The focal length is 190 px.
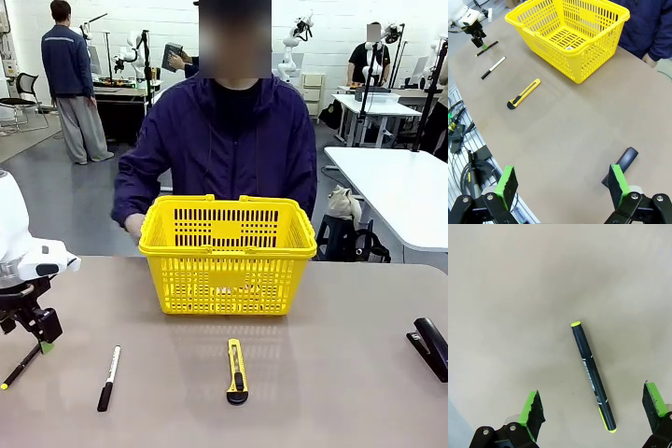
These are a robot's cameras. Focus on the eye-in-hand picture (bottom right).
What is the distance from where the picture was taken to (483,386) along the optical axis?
0.747ft

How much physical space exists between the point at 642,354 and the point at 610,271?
0.084m

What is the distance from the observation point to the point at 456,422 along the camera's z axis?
280 millimetres

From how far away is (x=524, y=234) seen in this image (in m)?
0.160

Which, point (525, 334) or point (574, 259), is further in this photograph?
point (525, 334)

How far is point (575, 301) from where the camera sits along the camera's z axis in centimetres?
16.7

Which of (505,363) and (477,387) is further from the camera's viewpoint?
(477,387)

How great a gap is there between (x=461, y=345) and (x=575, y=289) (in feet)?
0.527

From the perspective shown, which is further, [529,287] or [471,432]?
[471,432]

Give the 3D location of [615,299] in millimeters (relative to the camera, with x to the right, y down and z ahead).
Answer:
(49, -32, 158)

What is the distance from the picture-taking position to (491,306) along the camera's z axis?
0.190 meters

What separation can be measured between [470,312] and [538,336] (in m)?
0.088

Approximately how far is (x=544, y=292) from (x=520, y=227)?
7.2 centimetres

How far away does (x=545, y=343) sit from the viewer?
18.7 centimetres

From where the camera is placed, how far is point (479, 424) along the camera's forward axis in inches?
10.20

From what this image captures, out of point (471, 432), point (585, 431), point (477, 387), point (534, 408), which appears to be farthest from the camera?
point (471, 432)

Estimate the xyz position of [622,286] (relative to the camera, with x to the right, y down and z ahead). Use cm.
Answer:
(5.4, -4.4, 15.3)

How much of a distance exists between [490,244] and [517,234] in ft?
0.106

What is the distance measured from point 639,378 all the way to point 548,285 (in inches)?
5.06

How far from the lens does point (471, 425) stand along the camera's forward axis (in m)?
0.268

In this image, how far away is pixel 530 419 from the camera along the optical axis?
0.365 feet

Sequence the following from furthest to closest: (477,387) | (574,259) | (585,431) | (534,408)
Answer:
(477,387) > (585,431) > (574,259) > (534,408)

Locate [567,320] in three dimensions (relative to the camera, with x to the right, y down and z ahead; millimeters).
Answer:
(7, -15, 174)
